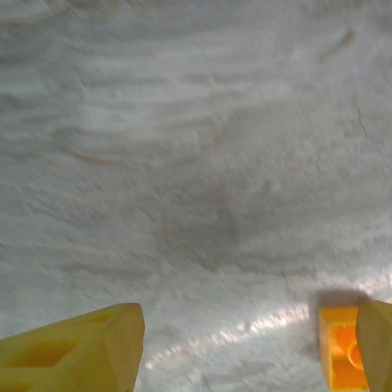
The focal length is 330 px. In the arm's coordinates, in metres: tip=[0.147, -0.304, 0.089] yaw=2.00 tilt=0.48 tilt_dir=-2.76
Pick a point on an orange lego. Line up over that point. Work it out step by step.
Orange lego: pixel (339, 346)
Where the gripper would land: (245, 272)
Offset right in the picture ≈ 0.042 m
Offset up in the picture ≈ -0.030 m
Picture right, in the arm's axes = (cos(yaw), sin(yaw)) = (cos(2.00), sin(2.00)) = (-0.416, 0.909)
Picture up, in the arm's axes = (-sin(yaw), cos(yaw)) = (-0.909, -0.416)
Move = offset right × picture right + offset up × picture up = 0.042 × (-0.416, 0.909) + (-0.030) × (-0.909, -0.416) = (0.010, 0.051) m
Goal = tip + move = (0.147, -0.304) + (0.010, 0.051) = (0.157, -0.253) m
Distance to move = √(0.010² + 0.051²) = 0.052 m
Lined up before moving (within 0.02 m)? 0.052 ≥ 0.02, so no
